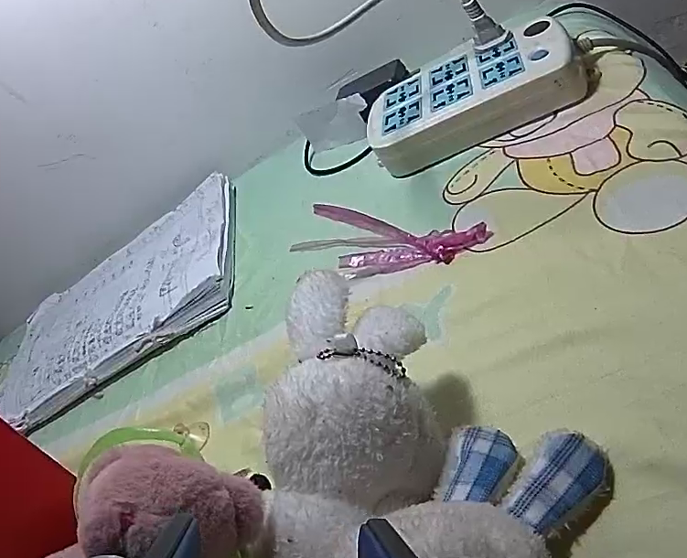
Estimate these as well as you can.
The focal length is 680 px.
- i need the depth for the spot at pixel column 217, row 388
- Roughly 43.8 centimeters.
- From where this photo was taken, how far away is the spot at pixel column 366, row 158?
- Somewhere near 55.5 centimeters.
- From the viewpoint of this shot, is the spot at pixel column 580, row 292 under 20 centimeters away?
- no
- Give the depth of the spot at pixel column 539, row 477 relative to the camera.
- The depth is 24.2 centimeters.
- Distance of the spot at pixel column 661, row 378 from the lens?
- Its depth is about 26.3 centimeters.
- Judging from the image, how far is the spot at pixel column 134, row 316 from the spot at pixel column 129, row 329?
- I get 1.1 centimeters.
